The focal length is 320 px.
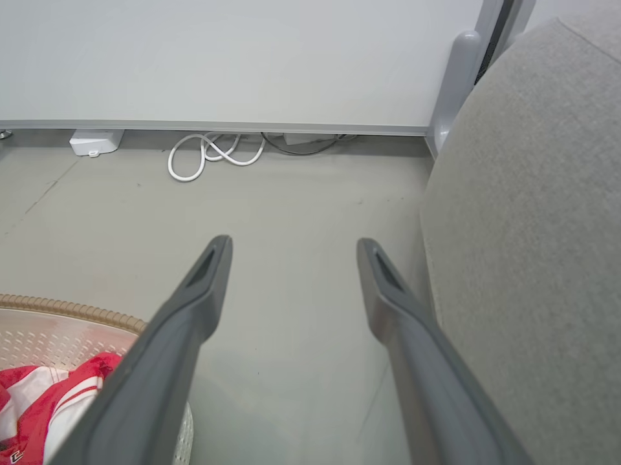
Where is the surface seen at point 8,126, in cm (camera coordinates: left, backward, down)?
(66.3, -63.8, -23.4)

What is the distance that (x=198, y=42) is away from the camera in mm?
506

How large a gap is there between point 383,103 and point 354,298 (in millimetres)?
355

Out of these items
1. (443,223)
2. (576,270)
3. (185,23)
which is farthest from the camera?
(185,23)

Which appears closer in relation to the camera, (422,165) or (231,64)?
(231,64)

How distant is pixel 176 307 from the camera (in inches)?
2.95

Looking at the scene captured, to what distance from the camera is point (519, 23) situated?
0.467m

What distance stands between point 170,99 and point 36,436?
542mm

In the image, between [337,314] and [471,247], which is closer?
[471,247]

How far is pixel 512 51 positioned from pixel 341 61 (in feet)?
1.038

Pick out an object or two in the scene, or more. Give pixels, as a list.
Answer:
- coiled white cable (215, 152)

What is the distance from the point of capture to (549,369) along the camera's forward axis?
0.148 meters

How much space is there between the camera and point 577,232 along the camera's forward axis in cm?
14.8

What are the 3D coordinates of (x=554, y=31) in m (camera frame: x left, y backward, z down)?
(-0.174, -0.222, -0.144)

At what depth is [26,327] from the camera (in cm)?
28.0

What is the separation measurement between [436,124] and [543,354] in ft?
1.689

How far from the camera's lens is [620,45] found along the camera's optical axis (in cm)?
17.2

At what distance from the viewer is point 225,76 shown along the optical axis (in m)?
0.546
